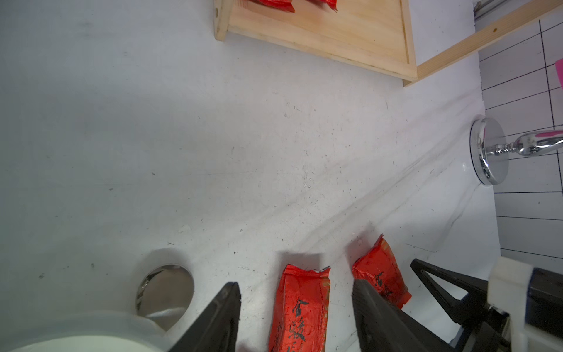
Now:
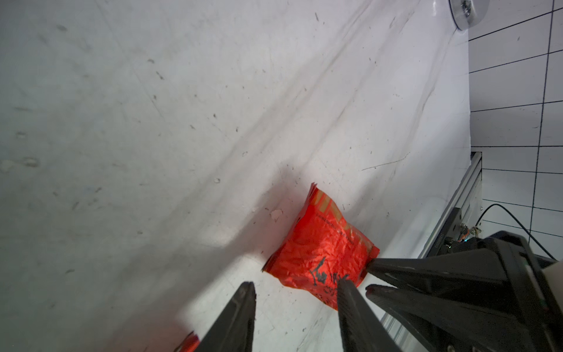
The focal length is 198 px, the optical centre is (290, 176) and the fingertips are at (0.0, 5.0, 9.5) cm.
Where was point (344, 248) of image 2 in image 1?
[393, 273]
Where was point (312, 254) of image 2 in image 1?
[376, 265]
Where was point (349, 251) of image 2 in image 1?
[395, 278]
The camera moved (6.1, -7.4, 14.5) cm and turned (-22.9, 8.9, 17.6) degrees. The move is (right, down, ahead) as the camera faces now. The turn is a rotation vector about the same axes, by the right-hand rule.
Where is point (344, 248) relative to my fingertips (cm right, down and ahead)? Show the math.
Match in image 1: (393, 273)
Lens distortion: small
Corrected for the turn = (393, 273) rotated by (22.9, -8.9, -17.6) degrees = (360, 159)
Parallax in y = 159 - 248 = -89 px
Pixels from centre = 159 - 176 = -17 px
Depth = (focal length * move down - pixels from centre * move ahead) / parallax = (198 * (-7.4) - (-17) * 14.5) / (-89) = (-1465.2 - (-246.5)) / (-89) = -1218.7 / (-89) = 13.7 cm
Right of the camera: about 3.8 cm
Down from the camera: about 4.6 cm
Offset = (right, down, depth) - fingertips = (3.8, 4.6, 13.7) - (0.0, 5.0, 9.5) = (3.8, -0.4, 4.2) cm
Between the fingers? no
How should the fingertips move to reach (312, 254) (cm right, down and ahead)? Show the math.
Match in image 1: (376, 265)
Lens distortion: small
Corrected for the turn = (376, 265) rotated by (22.9, -8.9, -17.6) degrees = (346, 158)
Parallax in y = 158 - 254 = -96 px
Pixels from centre = 158 - 176 = -18 px
Depth = (focal length * move down - pixels from centre * move ahead) / parallax = (198 * (-7.4) - (-18) * 14.5) / (-96) = (-1465.2 - (-261)) / (-96) = -1204.2 / (-96) = 12.5 cm
Right of the camera: about 1.4 cm
Down from the camera: about 4.6 cm
Offset = (right, down, depth) - fingertips = (1.4, 4.6, 12.5) - (0.0, 5.0, 9.5) = (1.4, -0.4, 3.0) cm
Between the fingers? no
